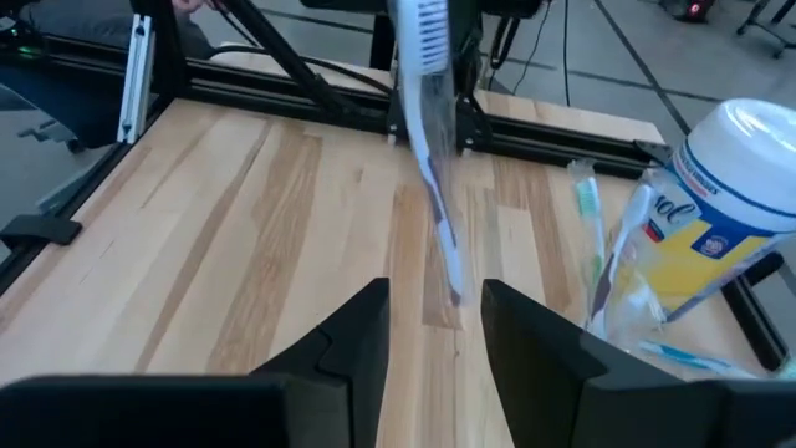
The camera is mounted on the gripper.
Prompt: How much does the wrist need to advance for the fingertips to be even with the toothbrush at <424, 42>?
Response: 5.7 centimeters

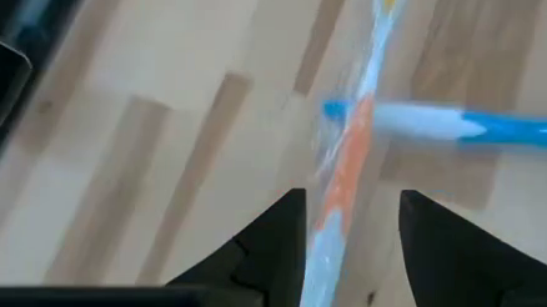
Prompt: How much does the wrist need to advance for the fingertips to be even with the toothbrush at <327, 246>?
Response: 5.2 centimeters

